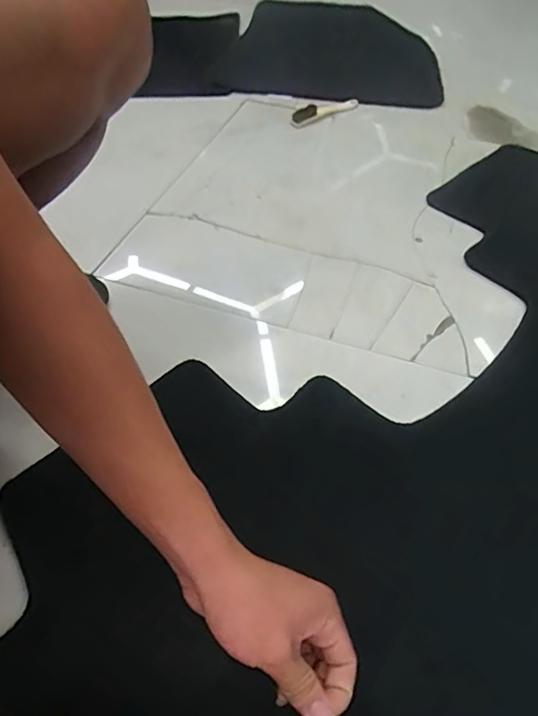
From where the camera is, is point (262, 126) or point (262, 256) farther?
point (262, 126)

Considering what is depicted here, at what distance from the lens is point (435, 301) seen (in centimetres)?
74.4

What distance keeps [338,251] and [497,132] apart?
530mm

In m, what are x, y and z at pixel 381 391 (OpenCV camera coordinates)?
(0.133, 0.039, 0.639)

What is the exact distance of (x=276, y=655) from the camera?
340mm

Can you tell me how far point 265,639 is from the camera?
34.0 centimetres

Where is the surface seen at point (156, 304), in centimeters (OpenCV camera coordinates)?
(-14.9, -7.1, 71.2)

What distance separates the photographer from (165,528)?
0.351 meters

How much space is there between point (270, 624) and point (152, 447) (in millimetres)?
135

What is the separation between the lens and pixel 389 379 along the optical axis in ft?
2.150

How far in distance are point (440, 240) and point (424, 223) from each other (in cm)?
5.5

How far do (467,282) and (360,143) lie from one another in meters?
0.407

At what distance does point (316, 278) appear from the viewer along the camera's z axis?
77.8cm

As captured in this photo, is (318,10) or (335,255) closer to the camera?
(335,255)

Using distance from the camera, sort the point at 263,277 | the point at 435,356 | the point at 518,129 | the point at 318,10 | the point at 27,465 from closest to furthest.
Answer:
the point at 27,465, the point at 435,356, the point at 263,277, the point at 518,129, the point at 318,10

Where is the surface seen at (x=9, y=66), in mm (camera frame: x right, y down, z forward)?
(-199, -224, 415)

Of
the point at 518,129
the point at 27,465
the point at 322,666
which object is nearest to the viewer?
the point at 322,666

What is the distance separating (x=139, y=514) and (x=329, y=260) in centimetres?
54.7

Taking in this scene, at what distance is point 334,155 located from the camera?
991 mm

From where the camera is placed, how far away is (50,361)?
0.339m

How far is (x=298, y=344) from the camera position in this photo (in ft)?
2.259

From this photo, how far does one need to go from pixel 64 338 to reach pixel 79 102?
8.30 inches

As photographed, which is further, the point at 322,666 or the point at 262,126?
the point at 262,126
